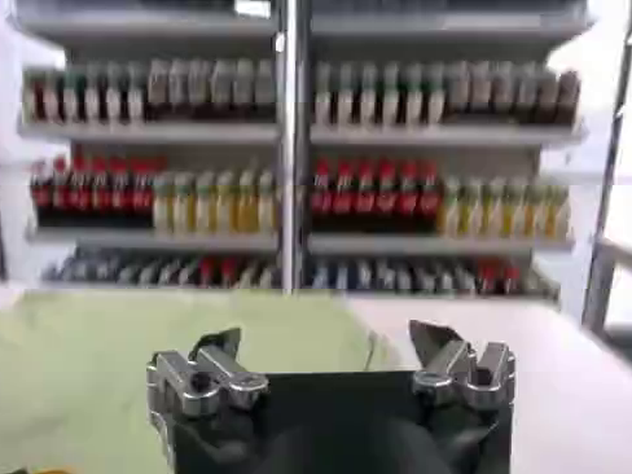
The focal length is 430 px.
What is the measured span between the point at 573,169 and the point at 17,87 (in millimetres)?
2542

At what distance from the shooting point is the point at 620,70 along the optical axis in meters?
1.71

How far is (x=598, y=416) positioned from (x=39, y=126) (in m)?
1.37

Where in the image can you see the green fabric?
(92, 361)

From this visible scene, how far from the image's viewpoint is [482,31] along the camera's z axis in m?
1.17

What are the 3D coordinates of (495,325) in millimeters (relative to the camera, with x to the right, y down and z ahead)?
(199, 98, 471)

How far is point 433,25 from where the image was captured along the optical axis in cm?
116.0

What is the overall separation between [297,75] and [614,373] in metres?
0.92

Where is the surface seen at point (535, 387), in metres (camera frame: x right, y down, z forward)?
(0.194, 0.133, 0.373)

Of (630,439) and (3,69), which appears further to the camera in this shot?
(3,69)

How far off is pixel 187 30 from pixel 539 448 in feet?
4.13

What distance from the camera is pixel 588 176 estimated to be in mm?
1847

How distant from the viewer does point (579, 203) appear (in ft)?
6.04

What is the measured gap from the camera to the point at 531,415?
13.38 inches

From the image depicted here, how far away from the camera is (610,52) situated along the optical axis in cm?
171.0

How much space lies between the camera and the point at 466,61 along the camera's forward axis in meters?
1.32
